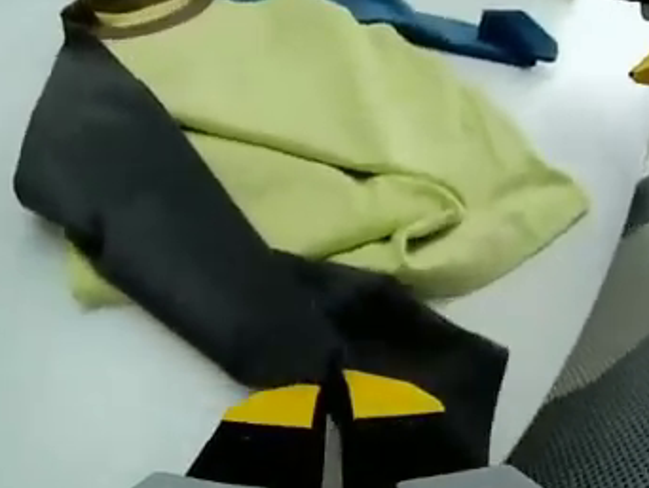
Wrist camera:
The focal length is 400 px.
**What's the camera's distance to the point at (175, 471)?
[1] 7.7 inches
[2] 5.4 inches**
2

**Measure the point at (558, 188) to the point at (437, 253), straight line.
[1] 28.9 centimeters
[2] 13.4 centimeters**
2

